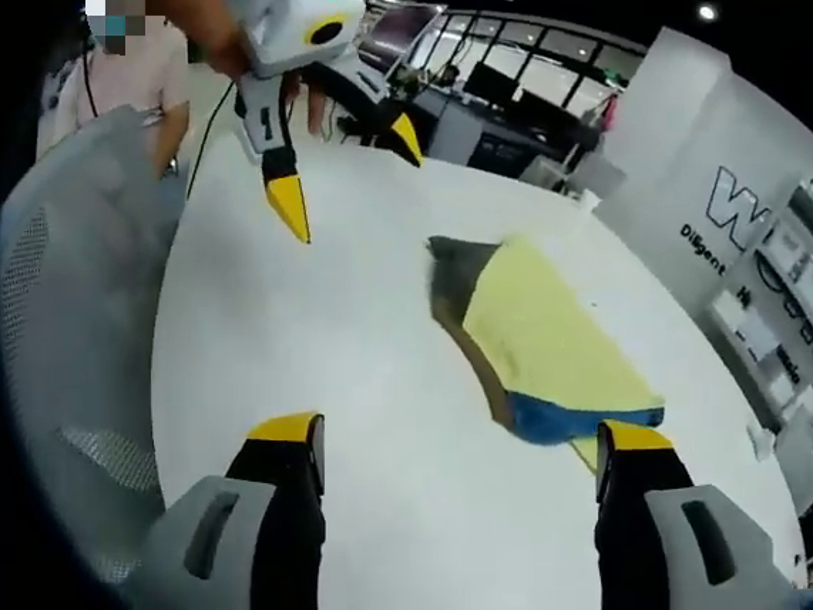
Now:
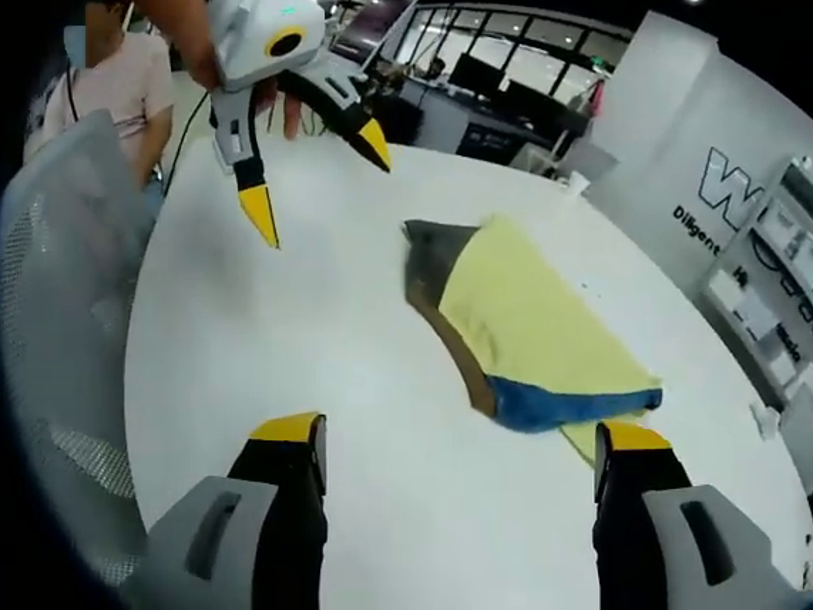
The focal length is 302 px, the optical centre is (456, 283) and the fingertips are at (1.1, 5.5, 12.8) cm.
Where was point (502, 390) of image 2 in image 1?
[520, 405]
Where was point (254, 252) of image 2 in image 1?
[278, 256]
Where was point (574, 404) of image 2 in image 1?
[584, 419]
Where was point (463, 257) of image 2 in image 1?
[485, 274]
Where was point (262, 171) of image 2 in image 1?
[294, 161]
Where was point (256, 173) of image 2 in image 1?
[288, 162]
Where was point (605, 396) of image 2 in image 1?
[613, 413]
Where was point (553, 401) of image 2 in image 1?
[566, 416]
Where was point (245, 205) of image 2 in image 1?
[275, 197]
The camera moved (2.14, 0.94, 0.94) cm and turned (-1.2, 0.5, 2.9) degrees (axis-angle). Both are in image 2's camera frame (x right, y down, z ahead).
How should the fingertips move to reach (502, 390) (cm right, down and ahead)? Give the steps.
In image 1: (520, 405)
Lens distortion: too large to triangulate
Depth by eye ≈ 25.0 cm
Right of the camera ≈ 4.0 cm
Down from the camera ≈ 9.3 cm
Offset = (right, down, depth) - fingertips = (4.0, 9.3, 25.0) - (1.1, 5.5, 12.8) = (2.9, 3.8, 12.2) cm
Between the fingers? no
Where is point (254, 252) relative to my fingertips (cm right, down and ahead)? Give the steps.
In image 1: (278, 256)
Lens distortion: too large to triangulate
Depth by eye ≈ 24.9 cm
Right of the camera ≈ -20.0 cm
Down from the camera ≈ -3.0 cm
Offset = (right, down, depth) - fingertips = (-20.0, -3.0, 24.9) - (1.1, 5.5, 12.8) = (-21.1, -8.5, 12.1) cm
Between the fingers? no
